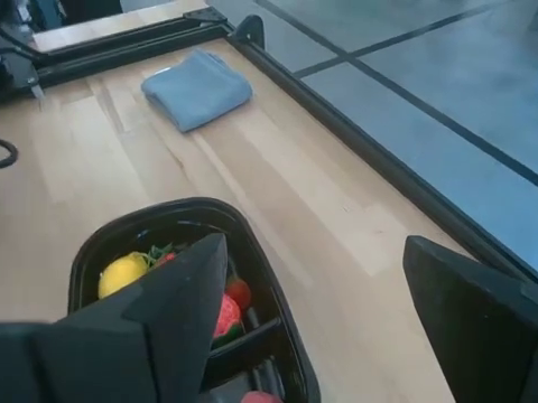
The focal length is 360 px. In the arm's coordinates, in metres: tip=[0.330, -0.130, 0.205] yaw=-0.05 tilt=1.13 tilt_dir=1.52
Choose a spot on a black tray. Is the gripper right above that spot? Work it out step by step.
Black tray: at (262, 363)
Spot straight below the gripper: below the image
Offset right in the image ≈ -0.026 m
Offset up in the image ≈ 0.045 m
Image right, in the arm's axes = (cos(yaw), sin(yaw)) = (cos(-0.05), sin(-0.05)) = (0.999, -0.050)
Image up, in the arm's axes = (-sin(yaw), cos(yaw)) = (0.050, 0.999)
Move = offset right × image right + offset up × image up = -0.026 × (0.999, -0.050) + 0.045 × (0.050, 0.999) = (-0.024, 0.046) m
Target = tip + move = (0.330, -0.130) + (-0.024, 0.046) = (0.306, -0.084) m
Length of the move = √((-0.024)² + 0.046²) = 0.052 m
Lined up (within 0.02 m)? 0.052 ≥ 0.02, so no
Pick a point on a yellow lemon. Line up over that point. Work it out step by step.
Yellow lemon: at (126, 269)
Spot straight below the gripper: below the image
Offset right in the image ≈ -0.143 m
Offset up in the image ≈ 0.108 m
Image right, in the arm's axes = (cos(yaw), sin(yaw)) = (cos(-0.05), sin(-0.05)) = (0.999, -0.050)
Image up, in the arm's axes = (-sin(yaw), cos(yaw)) = (0.050, 0.999)
Move = offset right × image right + offset up × image up = -0.143 × (0.999, -0.050) + 0.108 × (0.050, 0.999) = (-0.137, 0.115) m
Target = tip + move = (0.330, -0.130) + (-0.137, 0.115) = (0.193, -0.015) m
Length of the move = √((-0.137)² + 0.115²) = 0.179 m
Already lined up (within 0.02 m)? 0.179 ≥ 0.02, so no
